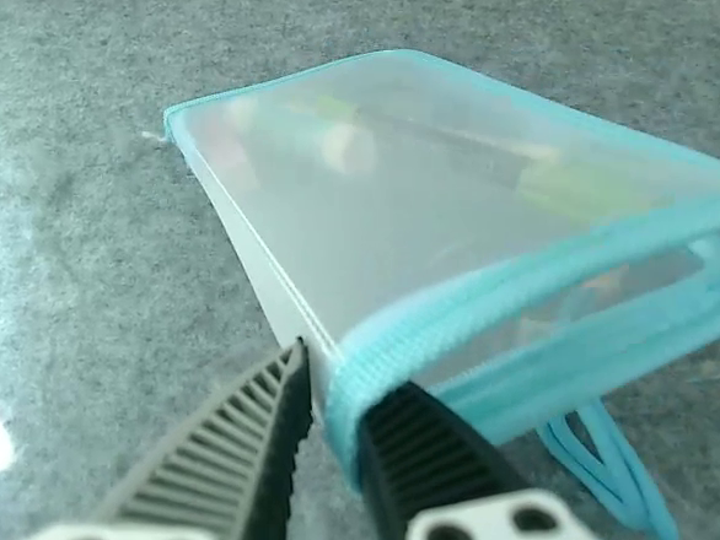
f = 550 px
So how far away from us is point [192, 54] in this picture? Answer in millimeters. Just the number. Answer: 276
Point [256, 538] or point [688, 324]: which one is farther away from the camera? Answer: point [688, 324]
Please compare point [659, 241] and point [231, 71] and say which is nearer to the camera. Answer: point [659, 241]
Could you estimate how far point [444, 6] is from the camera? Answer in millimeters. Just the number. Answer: 269
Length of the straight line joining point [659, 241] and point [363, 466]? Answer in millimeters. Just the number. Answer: 77
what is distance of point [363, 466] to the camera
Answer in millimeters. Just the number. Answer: 99
